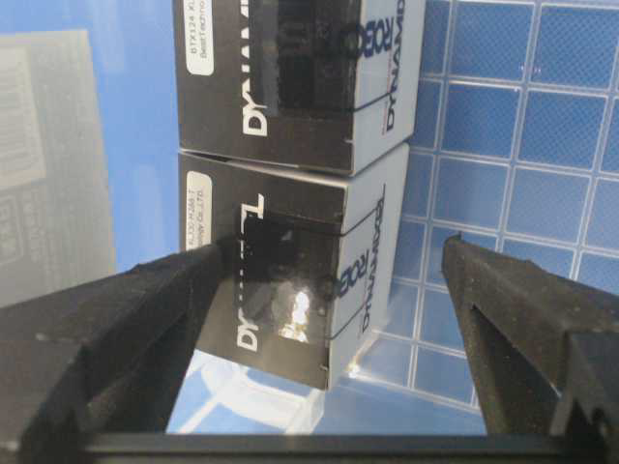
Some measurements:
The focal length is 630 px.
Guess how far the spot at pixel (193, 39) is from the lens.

14.3 centimetres

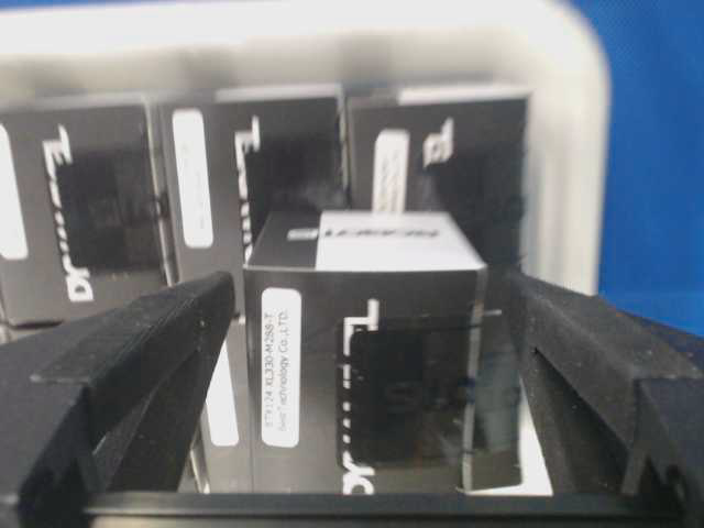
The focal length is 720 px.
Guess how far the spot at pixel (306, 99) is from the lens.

18.6 centimetres

